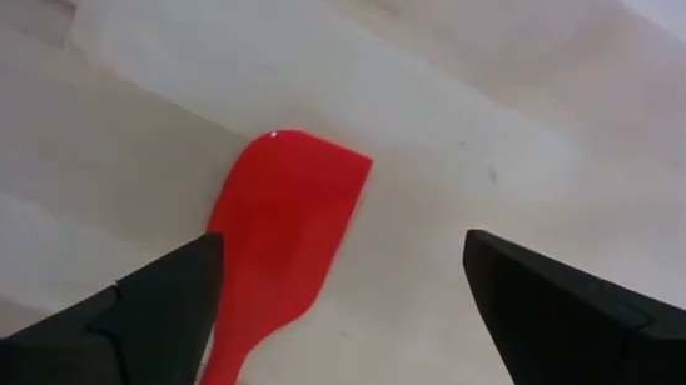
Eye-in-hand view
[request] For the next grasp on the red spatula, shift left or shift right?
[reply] Left
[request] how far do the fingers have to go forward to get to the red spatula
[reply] 0.6 inches
